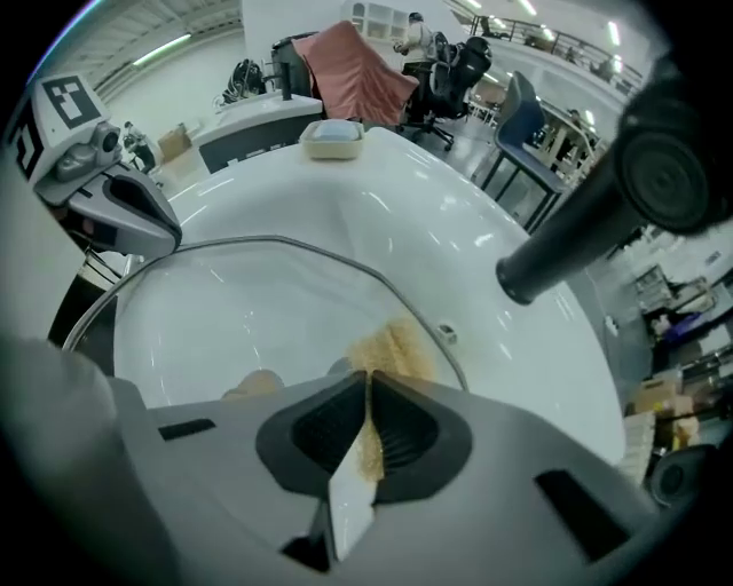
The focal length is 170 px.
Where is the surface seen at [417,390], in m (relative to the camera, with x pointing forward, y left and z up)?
(0.079, -0.024, -0.051)

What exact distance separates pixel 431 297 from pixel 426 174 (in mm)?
135

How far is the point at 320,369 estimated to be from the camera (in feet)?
0.584

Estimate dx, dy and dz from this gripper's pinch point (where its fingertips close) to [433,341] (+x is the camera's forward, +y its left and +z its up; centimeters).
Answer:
(2.9, -6.0, 1.0)

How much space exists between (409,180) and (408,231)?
0.066 metres

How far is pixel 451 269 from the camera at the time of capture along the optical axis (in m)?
0.125

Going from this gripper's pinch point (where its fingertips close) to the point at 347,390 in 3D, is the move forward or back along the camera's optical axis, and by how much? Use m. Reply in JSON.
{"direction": "back", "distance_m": 0.024}

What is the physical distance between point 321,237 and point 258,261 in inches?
3.07

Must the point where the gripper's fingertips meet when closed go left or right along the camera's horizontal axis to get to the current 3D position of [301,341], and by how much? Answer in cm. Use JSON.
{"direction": "left", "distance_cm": 7.0}

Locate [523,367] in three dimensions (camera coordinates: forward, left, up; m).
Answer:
(0.091, -0.107, -0.055)

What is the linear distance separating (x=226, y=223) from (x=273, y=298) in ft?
0.317

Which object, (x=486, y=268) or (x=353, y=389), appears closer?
(x=353, y=389)

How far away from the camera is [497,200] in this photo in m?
0.977

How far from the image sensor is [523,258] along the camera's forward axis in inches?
3.87

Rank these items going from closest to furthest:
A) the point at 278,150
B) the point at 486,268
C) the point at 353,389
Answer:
the point at 353,389, the point at 486,268, the point at 278,150

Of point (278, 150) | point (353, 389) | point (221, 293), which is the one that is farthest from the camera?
point (278, 150)

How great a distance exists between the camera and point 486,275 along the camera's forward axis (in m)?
0.119

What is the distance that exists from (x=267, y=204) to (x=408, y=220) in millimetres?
146

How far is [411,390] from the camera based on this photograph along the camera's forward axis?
0.259ft

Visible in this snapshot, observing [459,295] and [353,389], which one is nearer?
[353,389]

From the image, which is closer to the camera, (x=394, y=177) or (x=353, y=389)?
(x=353, y=389)

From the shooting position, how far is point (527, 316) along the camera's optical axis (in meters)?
0.102

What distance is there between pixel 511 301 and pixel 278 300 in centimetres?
22.6

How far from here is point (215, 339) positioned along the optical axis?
139 mm

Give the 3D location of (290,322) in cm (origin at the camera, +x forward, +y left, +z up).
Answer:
(18.6, 9.1, -3.7)

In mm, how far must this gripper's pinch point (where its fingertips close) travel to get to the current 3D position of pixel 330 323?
98

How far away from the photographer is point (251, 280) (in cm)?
17.3
